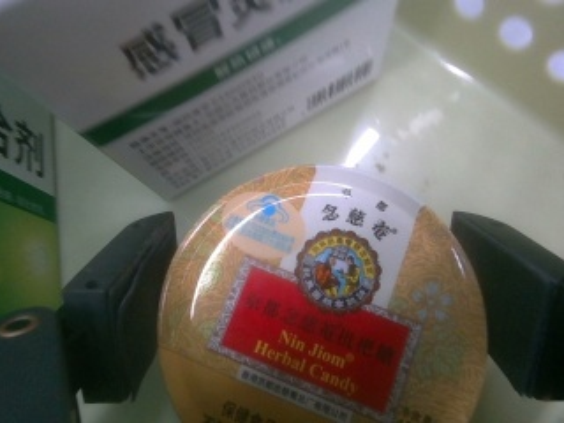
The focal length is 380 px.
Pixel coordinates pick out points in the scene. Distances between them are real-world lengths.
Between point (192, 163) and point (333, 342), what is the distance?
0.058m

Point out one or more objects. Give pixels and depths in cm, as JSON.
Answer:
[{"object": "white medicine box", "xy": [192, 80], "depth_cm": 7.3}, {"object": "round gold candy tin", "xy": [325, 309], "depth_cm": 8.3}, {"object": "basket", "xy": [519, 140], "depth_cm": 11.5}]

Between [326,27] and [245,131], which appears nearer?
[326,27]

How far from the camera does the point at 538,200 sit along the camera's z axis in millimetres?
110

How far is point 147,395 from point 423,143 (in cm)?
10.2

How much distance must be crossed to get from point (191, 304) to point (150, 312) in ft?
0.038

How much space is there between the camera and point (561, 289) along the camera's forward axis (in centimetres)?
6.5

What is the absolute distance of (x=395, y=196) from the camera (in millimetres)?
79

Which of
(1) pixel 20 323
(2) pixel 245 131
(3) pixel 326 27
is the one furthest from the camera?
(2) pixel 245 131

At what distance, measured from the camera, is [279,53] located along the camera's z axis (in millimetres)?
80

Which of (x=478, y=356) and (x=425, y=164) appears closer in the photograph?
(x=478, y=356)

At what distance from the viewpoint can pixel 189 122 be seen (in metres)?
0.085

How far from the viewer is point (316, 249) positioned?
0.086 m

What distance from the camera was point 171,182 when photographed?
0.103 meters

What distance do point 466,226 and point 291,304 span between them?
44 millimetres

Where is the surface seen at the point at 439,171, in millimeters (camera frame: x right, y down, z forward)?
(47, -12, 114)

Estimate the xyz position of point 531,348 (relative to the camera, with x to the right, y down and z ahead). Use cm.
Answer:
(4.5, 2.5, 6.9)

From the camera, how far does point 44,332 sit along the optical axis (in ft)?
0.191
